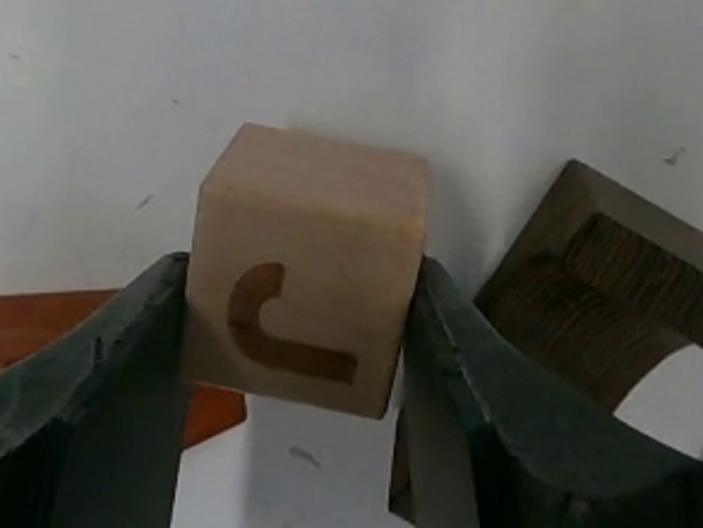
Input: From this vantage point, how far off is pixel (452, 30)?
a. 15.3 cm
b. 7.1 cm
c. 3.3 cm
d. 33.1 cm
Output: a.
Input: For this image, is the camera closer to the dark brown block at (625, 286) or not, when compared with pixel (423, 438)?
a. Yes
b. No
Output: b.
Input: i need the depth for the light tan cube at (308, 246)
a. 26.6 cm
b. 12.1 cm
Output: b.
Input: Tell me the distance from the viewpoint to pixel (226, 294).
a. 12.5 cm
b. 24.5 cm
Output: a.
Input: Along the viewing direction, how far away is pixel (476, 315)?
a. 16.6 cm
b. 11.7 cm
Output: b.
